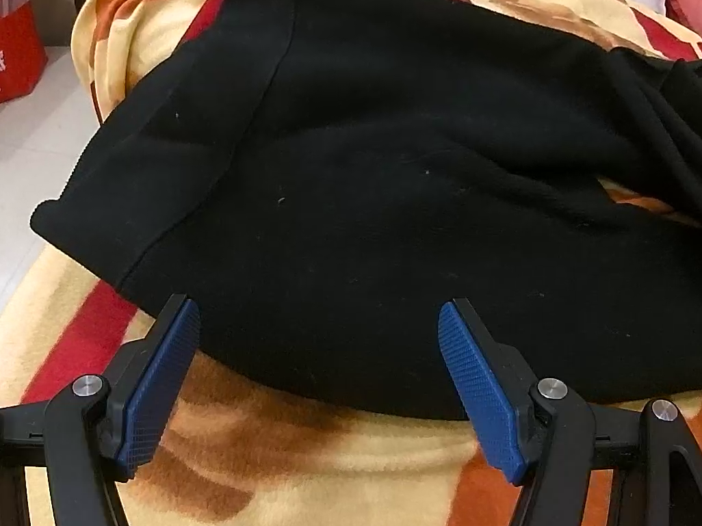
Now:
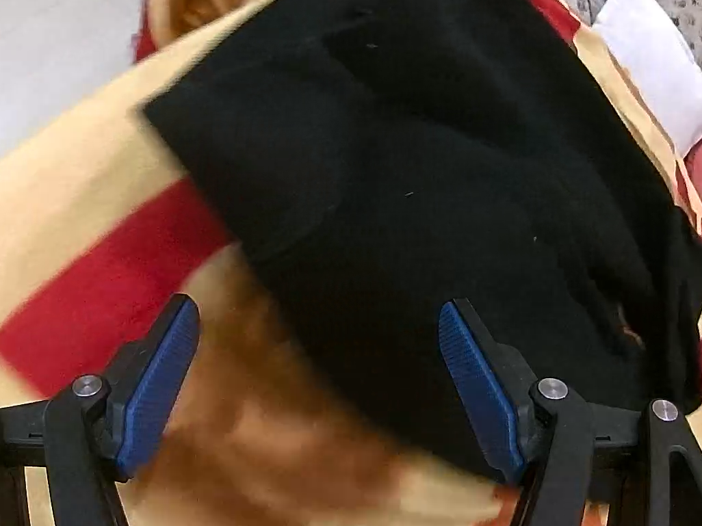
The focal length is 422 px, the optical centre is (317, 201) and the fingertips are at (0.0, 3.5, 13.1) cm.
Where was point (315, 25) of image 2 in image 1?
[131, 124]
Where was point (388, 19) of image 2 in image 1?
[196, 82]
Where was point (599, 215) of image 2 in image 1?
[503, 114]
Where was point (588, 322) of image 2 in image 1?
[541, 216]
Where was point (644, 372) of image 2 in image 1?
[672, 228]
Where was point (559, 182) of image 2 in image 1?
[445, 109]
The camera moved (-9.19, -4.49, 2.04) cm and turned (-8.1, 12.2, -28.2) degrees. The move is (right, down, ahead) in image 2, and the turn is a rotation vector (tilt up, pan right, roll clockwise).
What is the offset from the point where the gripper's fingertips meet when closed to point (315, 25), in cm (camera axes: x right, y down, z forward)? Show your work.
Match in image 1: (131, 124)
Lens distortion: noticeable, but triangulation still works here
Without the rotation = (131, 124) rotated by (8.1, -12.2, 28.2) degrees = (89, -69)
Disparity in x = 89 - 315 = -226 px
Pixels from centre = 89 - 317 = -228 px
Depth = (focal length * move right - pixels from centre * move ahead) / disparity = (422 * (-9.19) - (-228) * 2.04) / (-226) = (-3878.18 - (-465.12)) / (-226) = -3413.06 / (-226) = 15.1 cm
Right of the camera ≈ -0.1 cm
Down from the camera ≈ -6.7 cm
From the fingertips = (right, down, depth) - fingertips = (-0.1, -6.7, 15.1) - (0.0, 3.5, 13.1) = (-0.1, -10.2, 2.0) cm
Between the fingers? no
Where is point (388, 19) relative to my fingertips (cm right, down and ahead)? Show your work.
Match in image 1: (196, 82)
Lens distortion: noticeable, but triangulation still works here
Without the rotation = (196, 82) rotated by (8.1, -12.2, 28.2) degrees = (183, -69)
Disparity in x = 183 - 388 = -205 px
Pixels from centre = 183 - 317 = -134 px
Depth = (focal length * move right - pixels from centre * move ahead) / disparity = (422 * (-9.19) - (-134) * 2.04) / (-205) = (-3878.18 - (-273.36)) / (-205) = -3604.82 / (-205) = 17.6 cm
Right of the camera ≈ 3.2 cm
Down from the camera ≈ -8.2 cm
From the fingertips = (right, down, depth) - fingertips = (3.2, -8.2, 17.6) - (0.0, 3.5, 13.1) = (3.2, -11.7, 4.5) cm
Between the fingers? no
